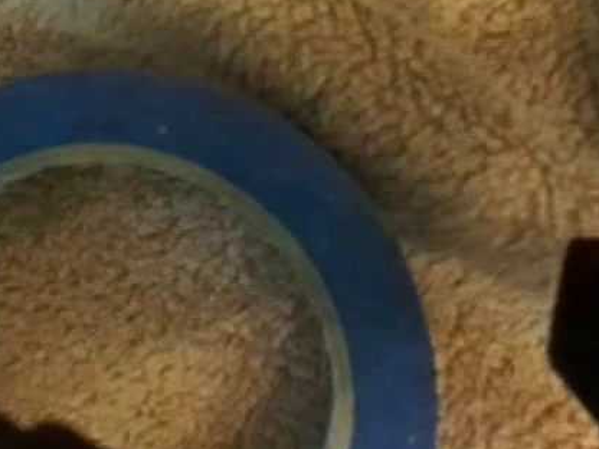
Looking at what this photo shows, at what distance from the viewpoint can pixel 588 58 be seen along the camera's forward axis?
0.633 feet

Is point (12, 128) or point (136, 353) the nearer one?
point (12, 128)

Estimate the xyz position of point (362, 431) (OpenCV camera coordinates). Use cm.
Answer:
(0.9, 3.2, 17.2)

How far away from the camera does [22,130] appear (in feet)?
0.554

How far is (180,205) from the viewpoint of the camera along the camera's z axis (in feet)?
0.634

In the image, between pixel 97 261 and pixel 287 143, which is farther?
pixel 97 261

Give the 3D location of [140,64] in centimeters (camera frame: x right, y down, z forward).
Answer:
(-2.8, -2.8, 18.4)

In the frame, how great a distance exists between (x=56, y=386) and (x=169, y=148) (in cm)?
5.6

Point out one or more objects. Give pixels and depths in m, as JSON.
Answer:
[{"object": "blue tape", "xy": [133, 107], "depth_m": 0.168}]

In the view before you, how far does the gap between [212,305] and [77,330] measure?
0.026 meters

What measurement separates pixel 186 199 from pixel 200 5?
0.120ft

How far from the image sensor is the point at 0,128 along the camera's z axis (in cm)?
16.9

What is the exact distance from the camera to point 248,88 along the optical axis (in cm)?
18.3

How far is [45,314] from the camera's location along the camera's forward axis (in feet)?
0.636

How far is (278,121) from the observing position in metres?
0.169

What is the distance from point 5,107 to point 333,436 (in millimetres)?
75

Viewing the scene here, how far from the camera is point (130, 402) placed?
196 mm
